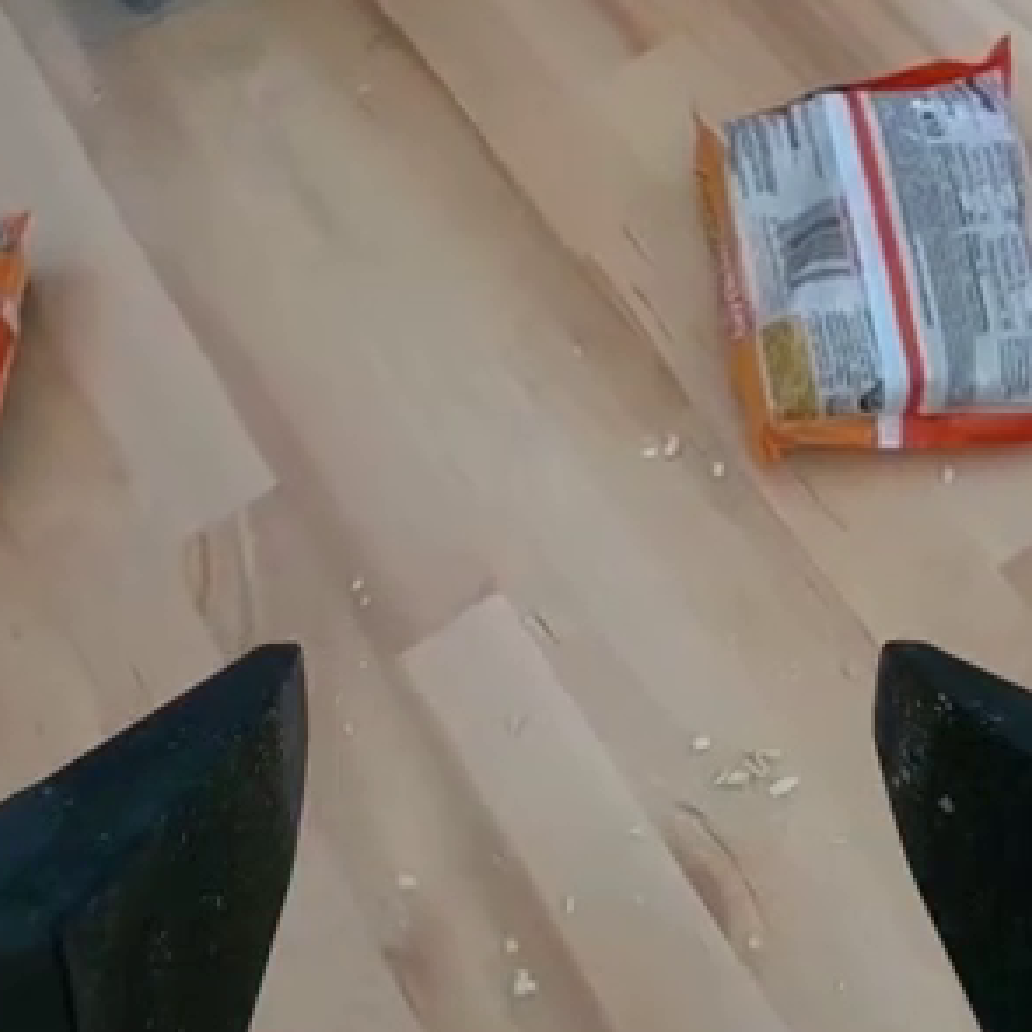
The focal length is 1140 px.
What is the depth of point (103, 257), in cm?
46.2
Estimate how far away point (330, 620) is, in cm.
39.5
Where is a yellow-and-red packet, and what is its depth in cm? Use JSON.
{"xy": [897, 253], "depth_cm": 37.4}
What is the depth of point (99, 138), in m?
0.48
